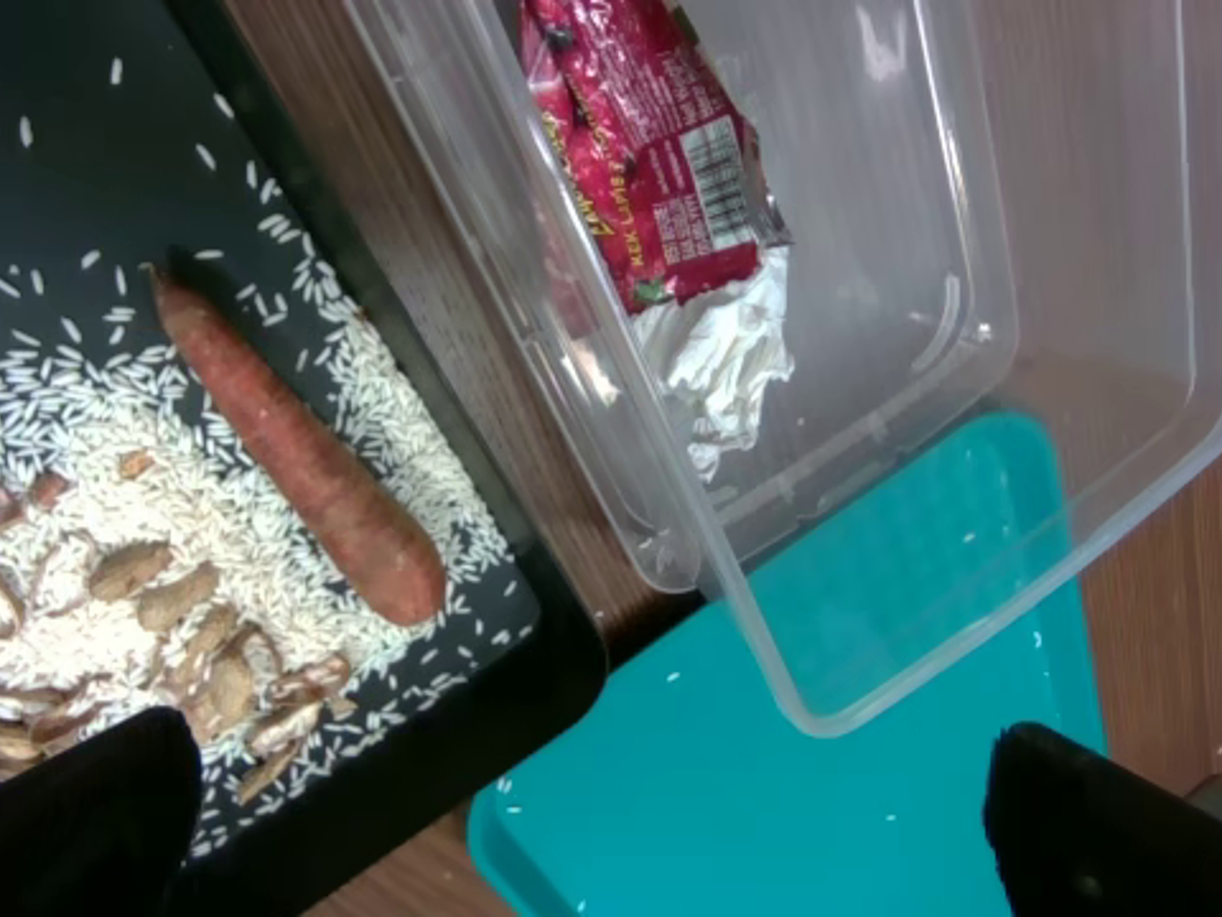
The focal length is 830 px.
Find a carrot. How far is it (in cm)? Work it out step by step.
Position in the image: (365, 526)
Opposite edges: (161, 274), (433, 614)
Span in pixels = sqrt((433 - 161)^2 + (614 - 274)^2) = 435 px
Actual span: about 12.3 cm
Distance = focal length * actual span / span in pixels = 830 * 12.3 / 435 = 23.5 cm
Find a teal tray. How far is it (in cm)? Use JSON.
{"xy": [686, 811], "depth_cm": 37.5}
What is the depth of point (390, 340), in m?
0.25
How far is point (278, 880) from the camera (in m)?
0.28
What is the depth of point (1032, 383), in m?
0.36
